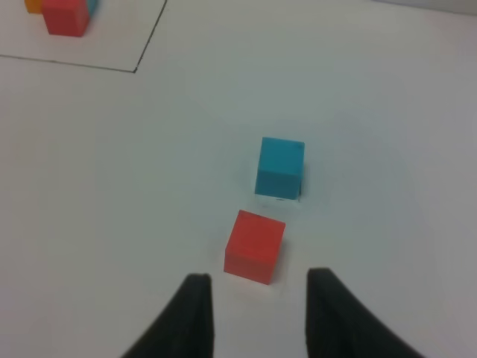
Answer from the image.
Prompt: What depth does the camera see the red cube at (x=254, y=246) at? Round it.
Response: 36 centimeters.

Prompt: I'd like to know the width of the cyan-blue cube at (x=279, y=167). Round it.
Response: 4 centimeters.

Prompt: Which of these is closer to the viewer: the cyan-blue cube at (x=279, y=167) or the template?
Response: The cyan-blue cube.

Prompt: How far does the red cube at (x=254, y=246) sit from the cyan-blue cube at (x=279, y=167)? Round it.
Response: 8 centimeters.

